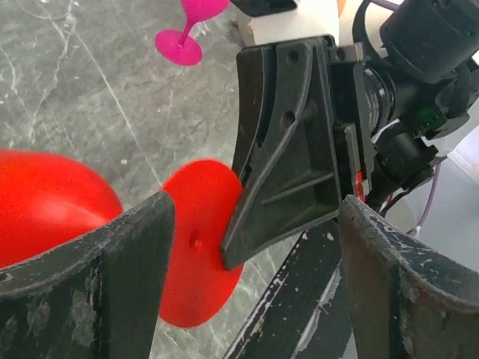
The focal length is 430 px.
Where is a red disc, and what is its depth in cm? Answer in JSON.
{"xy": [201, 187], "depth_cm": 19.5}
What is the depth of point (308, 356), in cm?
47.4
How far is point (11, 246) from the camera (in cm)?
21.4
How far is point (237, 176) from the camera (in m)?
0.228
